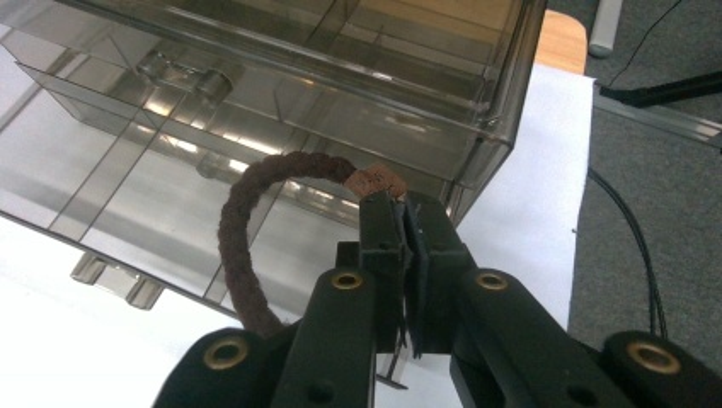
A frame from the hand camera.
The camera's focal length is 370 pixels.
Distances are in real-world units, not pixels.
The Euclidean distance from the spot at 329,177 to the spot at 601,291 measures 984mm.
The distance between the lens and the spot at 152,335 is 178mm.
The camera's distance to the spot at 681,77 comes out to 1141mm.
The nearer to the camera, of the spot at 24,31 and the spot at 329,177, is the spot at 329,177.
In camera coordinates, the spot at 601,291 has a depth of 864mm.
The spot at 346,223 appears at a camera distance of 207mm.
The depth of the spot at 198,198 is 212mm.
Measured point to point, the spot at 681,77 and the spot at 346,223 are 1431mm apart.
